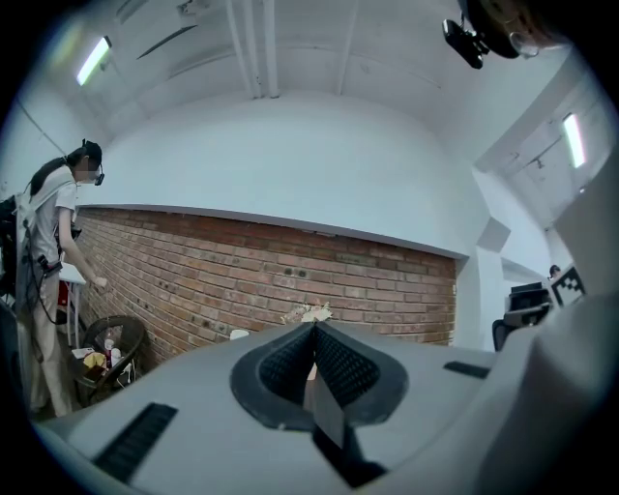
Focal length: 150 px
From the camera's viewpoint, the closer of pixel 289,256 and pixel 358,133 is pixel 289,256.
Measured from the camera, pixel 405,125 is 1.049 m away.
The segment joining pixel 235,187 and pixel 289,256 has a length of 0.486 m.
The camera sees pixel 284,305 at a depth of 0.684 m.
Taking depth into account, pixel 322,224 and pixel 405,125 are 1.489 m apart.
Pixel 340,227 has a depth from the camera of 0.677 m.
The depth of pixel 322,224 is 0.683 m.
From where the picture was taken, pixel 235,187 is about 0.710 m away.
